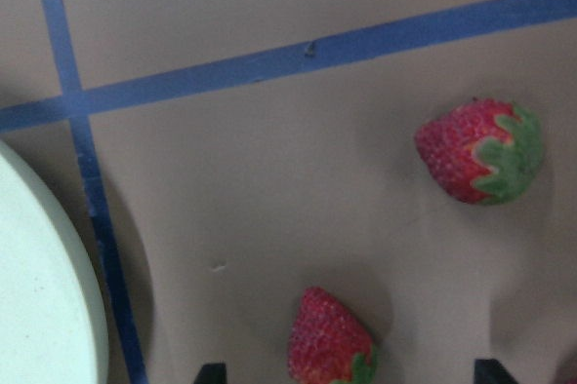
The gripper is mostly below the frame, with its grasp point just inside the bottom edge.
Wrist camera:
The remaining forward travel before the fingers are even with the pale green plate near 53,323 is 3.7 centimeters.
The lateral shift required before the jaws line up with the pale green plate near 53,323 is 12.7 centimeters to the left.
